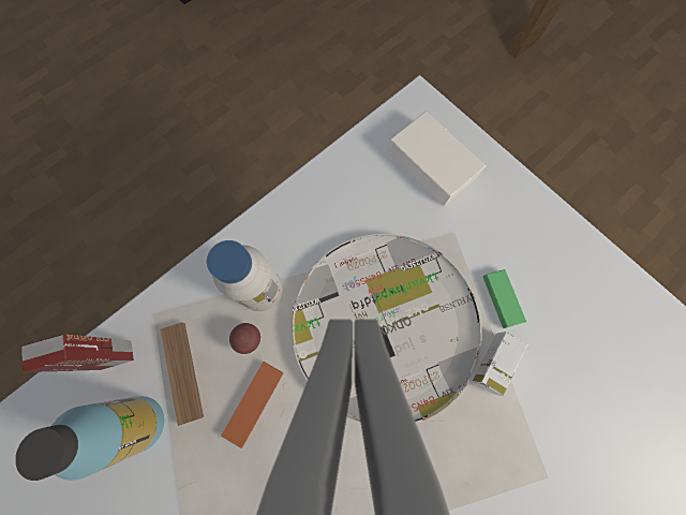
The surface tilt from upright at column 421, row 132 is 90°.
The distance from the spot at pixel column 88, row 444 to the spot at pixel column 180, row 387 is 94 millimetres.
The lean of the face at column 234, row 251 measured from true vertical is 90°.
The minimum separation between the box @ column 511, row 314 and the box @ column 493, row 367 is 8 millimetres.
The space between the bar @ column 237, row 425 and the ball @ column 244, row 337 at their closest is 14 millimetres.
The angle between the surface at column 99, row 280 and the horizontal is 0°.
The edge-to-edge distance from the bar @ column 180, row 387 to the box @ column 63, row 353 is 33 millimetres.
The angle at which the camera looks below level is 74°.
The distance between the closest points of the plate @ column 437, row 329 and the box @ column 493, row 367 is 6 millimetres.
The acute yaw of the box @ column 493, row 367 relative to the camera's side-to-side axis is 58°.
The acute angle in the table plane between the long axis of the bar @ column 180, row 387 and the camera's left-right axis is 72°.
